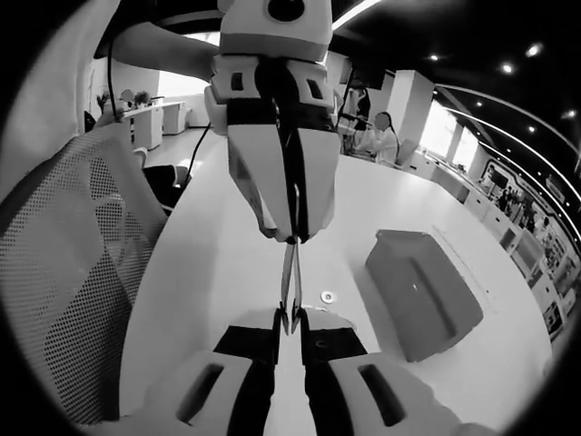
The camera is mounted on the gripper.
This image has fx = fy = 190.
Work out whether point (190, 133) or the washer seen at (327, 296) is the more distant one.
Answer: point (190, 133)
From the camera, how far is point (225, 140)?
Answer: about 59.3 cm
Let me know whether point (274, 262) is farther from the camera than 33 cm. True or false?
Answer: false
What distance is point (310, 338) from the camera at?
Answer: about 7.5 cm
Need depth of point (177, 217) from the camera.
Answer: about 24.3 cm
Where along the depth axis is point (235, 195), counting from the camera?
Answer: about 31.9 cm
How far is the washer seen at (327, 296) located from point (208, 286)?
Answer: about 12.5 cm
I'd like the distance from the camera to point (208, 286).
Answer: about 17.3 cm
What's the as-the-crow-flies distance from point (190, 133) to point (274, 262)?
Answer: about 410.6 cm
